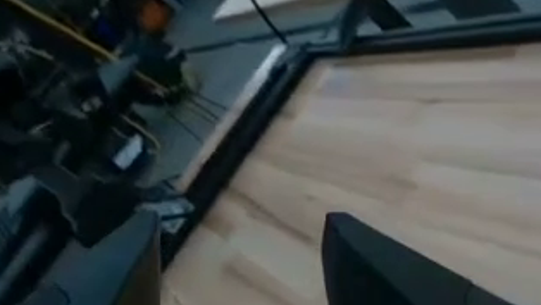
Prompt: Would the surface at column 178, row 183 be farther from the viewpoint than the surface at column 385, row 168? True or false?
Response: True.

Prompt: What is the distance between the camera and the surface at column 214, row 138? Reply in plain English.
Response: The depth is 36.6 inches.

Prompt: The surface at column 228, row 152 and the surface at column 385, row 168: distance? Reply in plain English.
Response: Looks like 12.6 inches.

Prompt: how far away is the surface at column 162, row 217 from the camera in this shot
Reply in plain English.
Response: Estimated at 33.1 inches.

